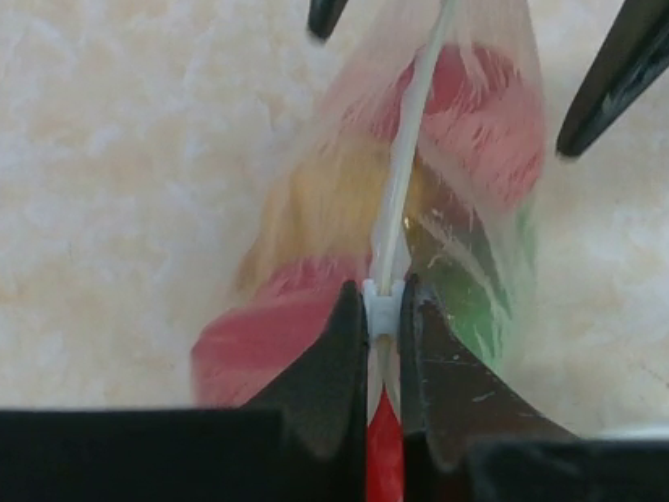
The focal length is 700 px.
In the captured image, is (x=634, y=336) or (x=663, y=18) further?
(x=634, y=336)

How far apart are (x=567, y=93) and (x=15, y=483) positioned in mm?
412

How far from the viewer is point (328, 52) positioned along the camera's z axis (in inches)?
16.91

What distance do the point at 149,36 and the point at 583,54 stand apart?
0.892ft

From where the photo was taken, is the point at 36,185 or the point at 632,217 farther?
the point at 36,185

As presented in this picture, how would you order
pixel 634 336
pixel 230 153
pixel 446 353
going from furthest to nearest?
pixel 230 153
pixel 634 336
pixel 446 353

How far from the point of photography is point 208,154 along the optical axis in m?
0.431

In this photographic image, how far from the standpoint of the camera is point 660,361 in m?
0.373

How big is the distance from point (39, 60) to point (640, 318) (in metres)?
0.401

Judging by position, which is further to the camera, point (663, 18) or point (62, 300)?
point (62, 300)

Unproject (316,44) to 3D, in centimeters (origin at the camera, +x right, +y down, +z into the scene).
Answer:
(-1.1, -12.9, 43.1)

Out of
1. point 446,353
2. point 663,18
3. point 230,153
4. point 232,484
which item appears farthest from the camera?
point 230,153

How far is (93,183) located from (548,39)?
292 mm

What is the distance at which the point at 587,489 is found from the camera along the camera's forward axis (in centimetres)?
3.2

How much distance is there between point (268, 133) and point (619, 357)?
0.790 ft

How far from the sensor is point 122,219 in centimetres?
43.3

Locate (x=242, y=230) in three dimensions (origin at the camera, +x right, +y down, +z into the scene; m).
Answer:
(-0.053, -0.013, 0.420)

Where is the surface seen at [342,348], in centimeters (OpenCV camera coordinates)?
(0.1, 1.4, 10.5)

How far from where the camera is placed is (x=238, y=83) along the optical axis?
43.5cm

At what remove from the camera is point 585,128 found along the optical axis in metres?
0.160

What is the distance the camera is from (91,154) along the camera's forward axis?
1.451 feet

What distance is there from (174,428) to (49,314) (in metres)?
0.427

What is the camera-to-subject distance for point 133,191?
1.424 ft
